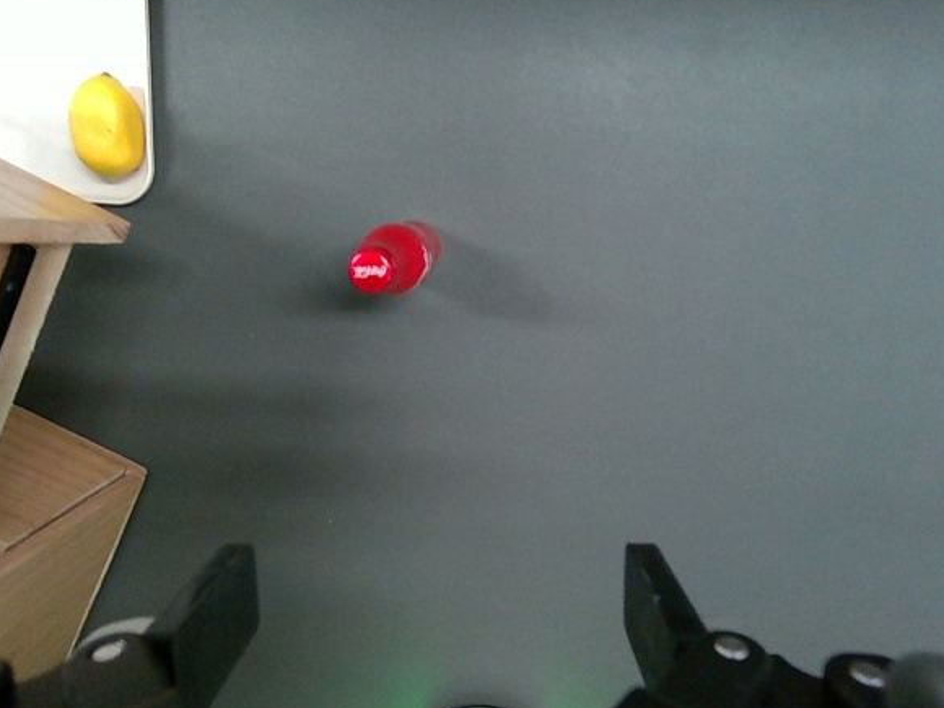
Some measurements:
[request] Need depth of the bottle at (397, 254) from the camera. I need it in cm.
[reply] 41.0cm
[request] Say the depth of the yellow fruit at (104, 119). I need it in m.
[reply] 0.512m
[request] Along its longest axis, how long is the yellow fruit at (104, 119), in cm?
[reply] 8.3cm
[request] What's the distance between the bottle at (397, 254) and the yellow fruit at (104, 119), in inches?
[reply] 11.9in
